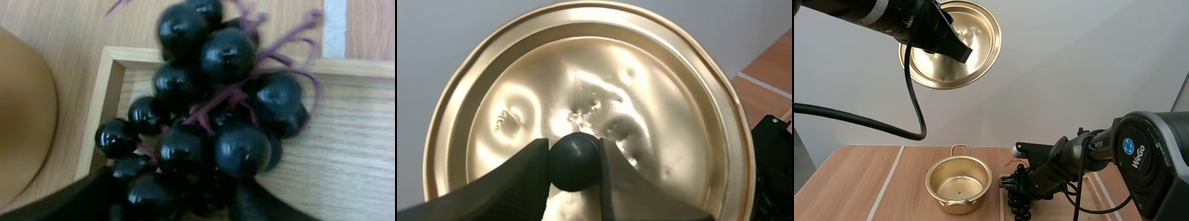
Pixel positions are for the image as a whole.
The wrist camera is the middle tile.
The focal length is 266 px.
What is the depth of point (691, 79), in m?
0.137
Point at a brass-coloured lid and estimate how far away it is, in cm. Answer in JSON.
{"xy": [652, 91], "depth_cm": 14.2}
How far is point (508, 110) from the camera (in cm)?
14.4
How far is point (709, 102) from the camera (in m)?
0.134
